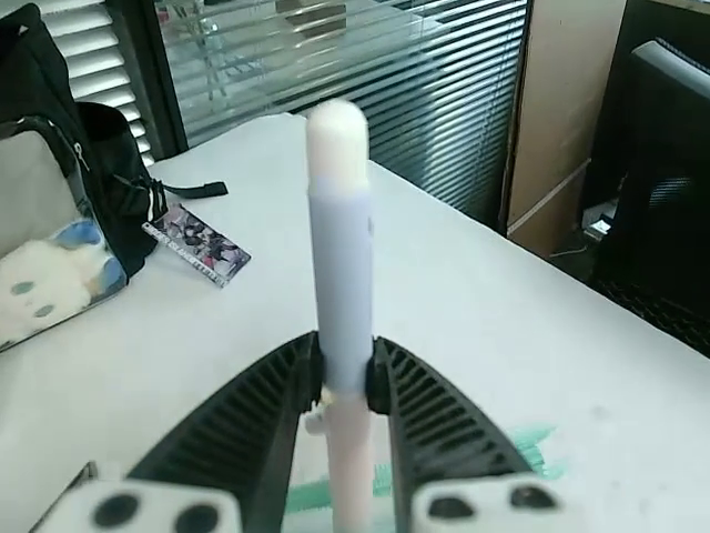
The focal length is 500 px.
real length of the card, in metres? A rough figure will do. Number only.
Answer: 0.09
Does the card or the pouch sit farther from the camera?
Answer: card
